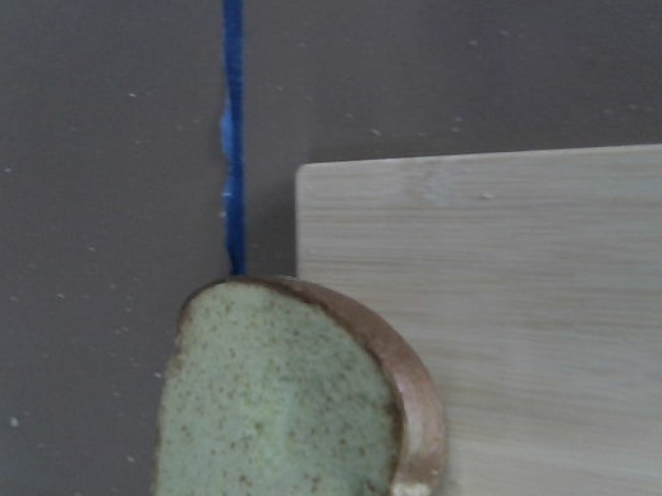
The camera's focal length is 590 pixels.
Question: Can you tell how far the point at column 129, row 50 is from the camera?
1: 78.8 cm
2: 27.6 cm
3: 46.6 cm
Answer: 2: 27.6 cm

Question: What is the distance between the camera and the point at column 279, row 83?
1: 24.2 cm
2: 16.3 cm
3: 53.3 cm
4: 35.9 cm
Answer: 1: 24.2 cm

Question: Distance of the point at column 10, row 421 relative to the point at column 602, row 242?
1: 30.8 cm
2: 64.0 cm
Answer: 1: 30.8 cm

Question: From this vantage point, how far off is the point at column 10, row 421?
1: 32.1 cm
2: 49.0 cm
Answer: 1: 32.1 cm

Question: Tell me the distance from the camera to the point at column 254, row 301.
1: 16.9 cm
2: 31.3 cm
Answer: 1: 16.9 cm

